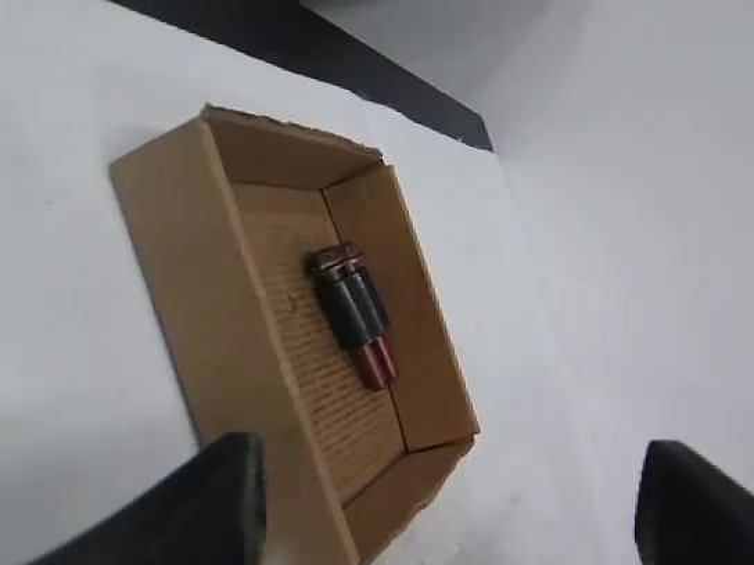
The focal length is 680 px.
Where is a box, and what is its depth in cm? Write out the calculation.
Pixel: (157, 240)
Endpoints: (231, 109), (380, 553)
Span in pixels = sqrt((380 - 231)^2 + (553 - 109)^2) = 468 px
Real span: about 16.3 cm
Distance from the camera = focal length * real span / span in pixels = 680 * 16.3 / 468 = 23.7 cm
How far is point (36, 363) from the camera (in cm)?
18.6
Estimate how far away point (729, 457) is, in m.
0.770
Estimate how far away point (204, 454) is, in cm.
10.5
